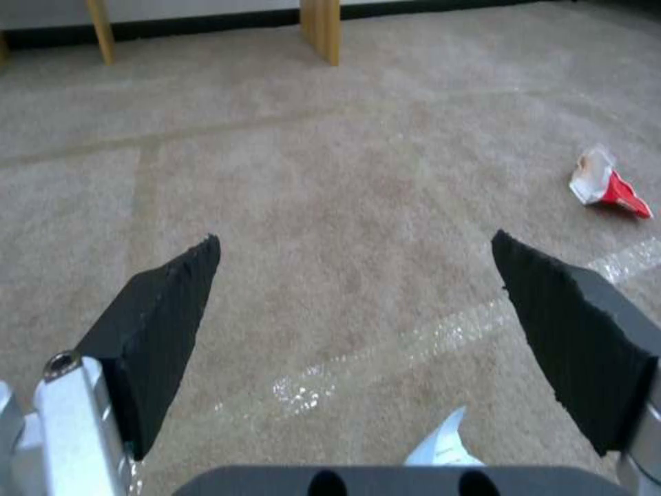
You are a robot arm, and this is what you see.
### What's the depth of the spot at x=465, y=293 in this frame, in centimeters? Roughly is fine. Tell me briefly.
The distance between the lens and the spot at x=465, y=293 is 52cm.

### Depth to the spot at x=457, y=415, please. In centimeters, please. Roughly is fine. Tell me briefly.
The spot at x=457, y=415 appears at a camera distance of 37cm.

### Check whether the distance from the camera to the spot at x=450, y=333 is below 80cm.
yes

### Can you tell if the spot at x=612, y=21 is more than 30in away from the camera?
yes

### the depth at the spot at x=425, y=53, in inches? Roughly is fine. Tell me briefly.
The spot at x=425, y=53 has a depth from the camera of 50in.

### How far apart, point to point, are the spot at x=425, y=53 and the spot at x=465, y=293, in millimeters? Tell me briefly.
The segment joining the spot at x=425, y=53 and the spot at x=465, y=293 has a length of 977mm.

